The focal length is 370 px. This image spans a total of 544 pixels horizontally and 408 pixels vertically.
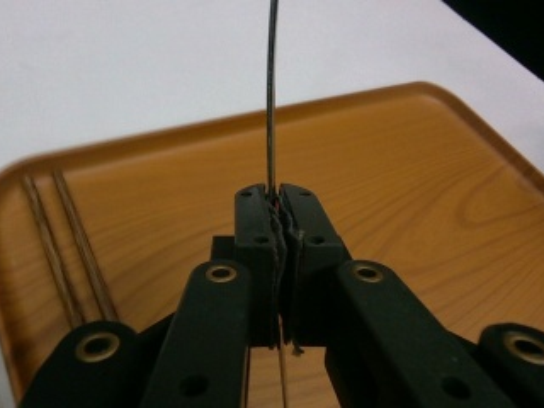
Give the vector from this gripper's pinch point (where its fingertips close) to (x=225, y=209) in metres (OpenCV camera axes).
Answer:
(-0.025, -0.004, 0.088)

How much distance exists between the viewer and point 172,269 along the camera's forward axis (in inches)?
6.74

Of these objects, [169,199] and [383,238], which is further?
[383,238]

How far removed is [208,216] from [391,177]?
14.1 centimetres

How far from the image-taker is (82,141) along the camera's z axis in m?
0.199

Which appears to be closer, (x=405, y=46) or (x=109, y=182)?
(x=109, y=182)

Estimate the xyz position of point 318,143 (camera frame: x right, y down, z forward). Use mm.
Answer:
(32, -42, 263)

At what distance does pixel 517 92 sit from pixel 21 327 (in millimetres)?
520

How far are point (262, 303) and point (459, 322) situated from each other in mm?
176

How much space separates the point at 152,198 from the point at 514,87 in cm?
45.1

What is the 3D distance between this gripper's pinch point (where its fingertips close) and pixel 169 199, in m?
0.096

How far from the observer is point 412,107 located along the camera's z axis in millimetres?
337

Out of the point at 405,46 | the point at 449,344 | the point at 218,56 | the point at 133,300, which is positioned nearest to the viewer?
the point at 449,344

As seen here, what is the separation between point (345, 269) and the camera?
0.075 meters

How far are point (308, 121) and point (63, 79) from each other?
16.7cm

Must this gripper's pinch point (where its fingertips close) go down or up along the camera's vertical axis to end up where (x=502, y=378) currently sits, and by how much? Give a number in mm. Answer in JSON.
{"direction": "down", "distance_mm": 18}

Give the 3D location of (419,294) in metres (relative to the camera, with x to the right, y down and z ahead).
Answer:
(0.082, 0.051, 0.215)

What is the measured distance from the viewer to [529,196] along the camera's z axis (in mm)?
317

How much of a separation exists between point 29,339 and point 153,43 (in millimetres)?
223

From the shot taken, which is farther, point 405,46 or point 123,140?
point 405,46

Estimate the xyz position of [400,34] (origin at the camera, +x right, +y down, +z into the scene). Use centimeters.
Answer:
(14.5, -19.3, 43.5)

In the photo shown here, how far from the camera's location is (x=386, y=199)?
0.253 m

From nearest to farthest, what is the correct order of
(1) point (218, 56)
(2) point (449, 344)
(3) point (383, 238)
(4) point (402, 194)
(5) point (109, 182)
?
(2) point (449, 344), (5) point (109, 182), (3) point (383, 238), (4) point (402, 194), (1) point (218, 56)

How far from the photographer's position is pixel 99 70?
0.236 m

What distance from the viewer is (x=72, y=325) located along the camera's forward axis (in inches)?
5.55

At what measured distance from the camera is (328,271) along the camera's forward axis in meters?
0.080

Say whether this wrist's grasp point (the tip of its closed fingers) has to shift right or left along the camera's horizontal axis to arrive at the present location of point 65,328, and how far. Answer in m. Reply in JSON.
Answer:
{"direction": "left", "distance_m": 0.082}
